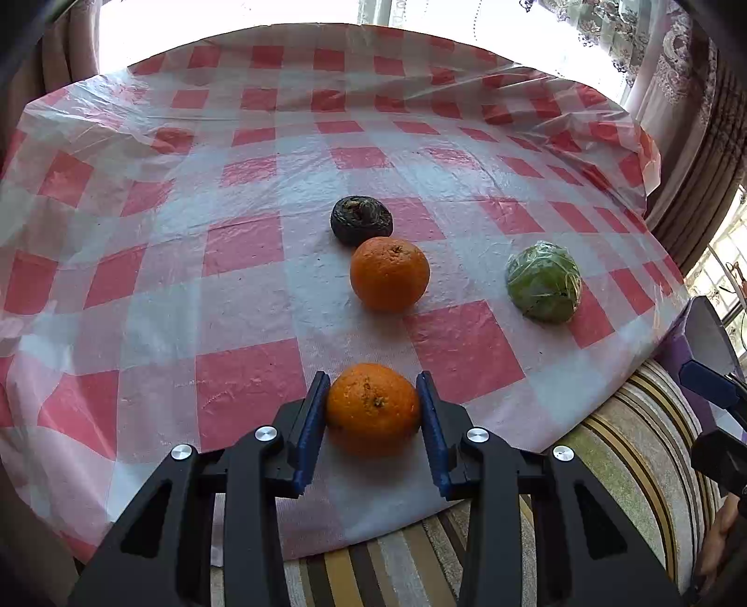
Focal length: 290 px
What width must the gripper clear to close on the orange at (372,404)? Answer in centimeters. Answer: 3
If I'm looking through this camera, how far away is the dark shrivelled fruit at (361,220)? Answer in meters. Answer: 0.17
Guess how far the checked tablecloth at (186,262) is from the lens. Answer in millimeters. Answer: 164
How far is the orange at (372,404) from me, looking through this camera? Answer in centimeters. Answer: 9
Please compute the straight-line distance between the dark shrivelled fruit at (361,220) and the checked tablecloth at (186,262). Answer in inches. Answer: 5
